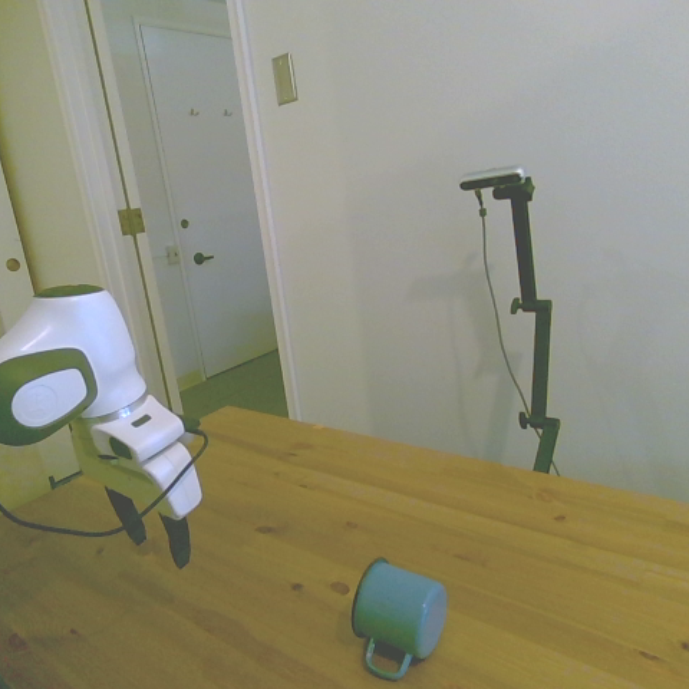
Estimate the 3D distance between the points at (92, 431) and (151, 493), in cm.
9.3
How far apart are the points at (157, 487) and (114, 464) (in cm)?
8.4
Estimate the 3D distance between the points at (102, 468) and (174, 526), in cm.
11.4
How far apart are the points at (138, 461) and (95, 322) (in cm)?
14.8
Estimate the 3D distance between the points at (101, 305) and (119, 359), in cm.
5.9
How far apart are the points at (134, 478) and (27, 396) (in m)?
0.17
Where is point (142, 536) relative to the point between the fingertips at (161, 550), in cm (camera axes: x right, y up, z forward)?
-3.1, 1.0, 2.5
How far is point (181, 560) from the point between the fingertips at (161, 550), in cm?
4.9
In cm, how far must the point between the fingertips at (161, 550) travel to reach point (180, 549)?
5.8
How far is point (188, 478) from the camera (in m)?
0.61
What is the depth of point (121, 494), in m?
0.70
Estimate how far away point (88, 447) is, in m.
0.61
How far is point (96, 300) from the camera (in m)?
0.57
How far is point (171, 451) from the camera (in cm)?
60.1
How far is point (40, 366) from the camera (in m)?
0.52
